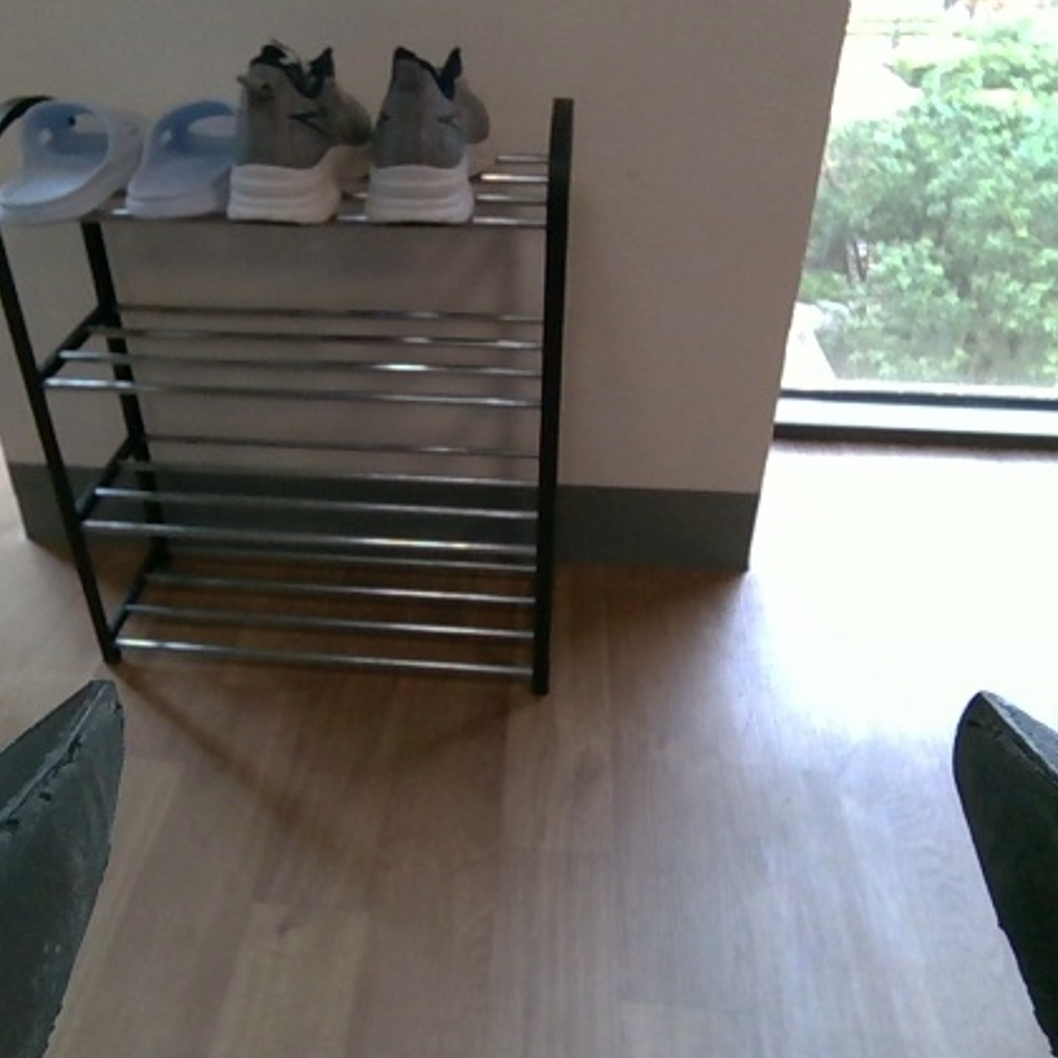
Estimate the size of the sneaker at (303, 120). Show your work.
Physical span ≈ 12.7 cm
Endpoints: (293, 223), (309, 63)
Apparent span = √((309 - 293)² + (223 - 63)²) = 161 px
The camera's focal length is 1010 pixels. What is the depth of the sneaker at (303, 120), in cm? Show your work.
Depth = focal length × physical span / apparent span = 1010 × 12.7 / 161 = 79.7 cm
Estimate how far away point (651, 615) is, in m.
1.181
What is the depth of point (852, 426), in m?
1.465
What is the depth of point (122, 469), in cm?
130.0
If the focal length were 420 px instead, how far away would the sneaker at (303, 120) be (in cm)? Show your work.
Depth = focal length × physical span / apparent span = 420 × 12.7 / 161 = 33.1 cm
